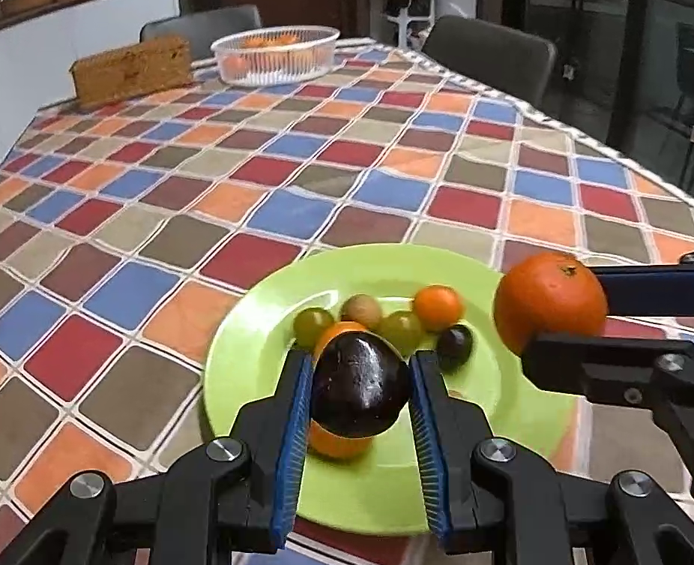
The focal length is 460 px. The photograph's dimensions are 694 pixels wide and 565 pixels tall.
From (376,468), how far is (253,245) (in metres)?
0.235

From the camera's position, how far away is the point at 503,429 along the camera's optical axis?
0.773 feet

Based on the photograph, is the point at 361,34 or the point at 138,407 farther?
the point at 361,34

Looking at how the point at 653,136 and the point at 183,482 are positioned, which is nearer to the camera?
the point at 183,482

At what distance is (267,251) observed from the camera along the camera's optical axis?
391mm

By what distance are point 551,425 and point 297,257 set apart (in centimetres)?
24.0

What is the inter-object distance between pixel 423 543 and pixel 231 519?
166mm

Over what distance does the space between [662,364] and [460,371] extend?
18.8 cm

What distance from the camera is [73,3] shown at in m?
1.360

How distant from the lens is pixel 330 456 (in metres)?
0.225

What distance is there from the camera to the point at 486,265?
1.201 ft

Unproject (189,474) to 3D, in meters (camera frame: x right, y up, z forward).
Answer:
(-0.029, -0.036, 0.077)

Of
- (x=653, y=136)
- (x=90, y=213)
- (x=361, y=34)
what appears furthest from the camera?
(x=361, y=34)

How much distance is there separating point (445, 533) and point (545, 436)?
18.0 centimetres

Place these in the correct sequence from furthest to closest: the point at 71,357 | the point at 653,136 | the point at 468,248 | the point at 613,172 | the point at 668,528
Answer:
the point at 653,136, the point at 613,172, the point at 468,248, the point at 71,357, the point at 668,528

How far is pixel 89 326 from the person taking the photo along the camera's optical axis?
32.4 cm

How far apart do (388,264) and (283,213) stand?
0.142 meters

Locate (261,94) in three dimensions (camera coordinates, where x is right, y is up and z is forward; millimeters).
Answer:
(-153, 331, 761)

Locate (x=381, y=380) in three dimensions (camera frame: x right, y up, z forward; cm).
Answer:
(0.9, -2.5, 11.5)

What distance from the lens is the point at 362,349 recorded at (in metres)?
0.120

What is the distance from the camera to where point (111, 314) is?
13.15 inches

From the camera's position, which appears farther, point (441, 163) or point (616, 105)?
point (616, 105)

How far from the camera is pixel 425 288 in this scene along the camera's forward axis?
0.299 metres
